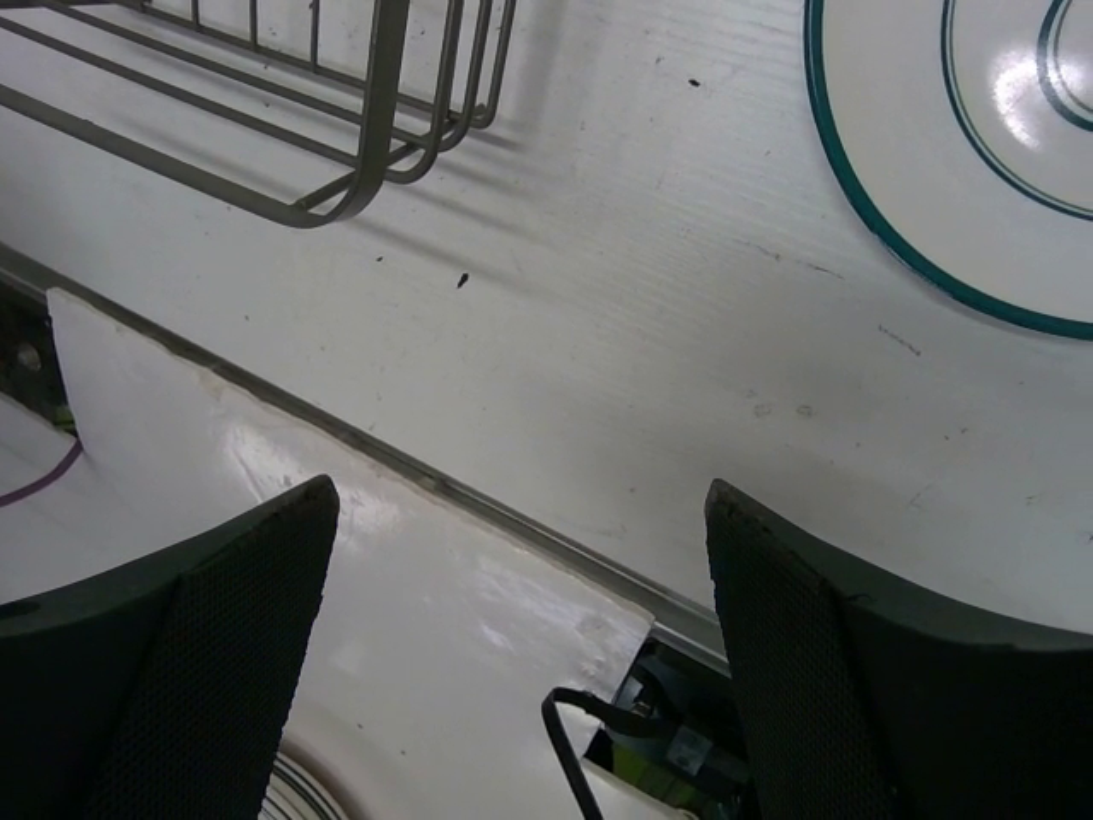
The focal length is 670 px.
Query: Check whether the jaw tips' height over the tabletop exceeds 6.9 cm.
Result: Yep
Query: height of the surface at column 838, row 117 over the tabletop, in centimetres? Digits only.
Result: 1.8
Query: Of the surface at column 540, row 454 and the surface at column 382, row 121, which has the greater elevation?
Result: surface at column 382, row 121
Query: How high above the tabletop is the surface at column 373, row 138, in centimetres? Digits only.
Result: 11.0
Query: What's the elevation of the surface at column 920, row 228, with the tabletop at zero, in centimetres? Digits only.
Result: 1.6
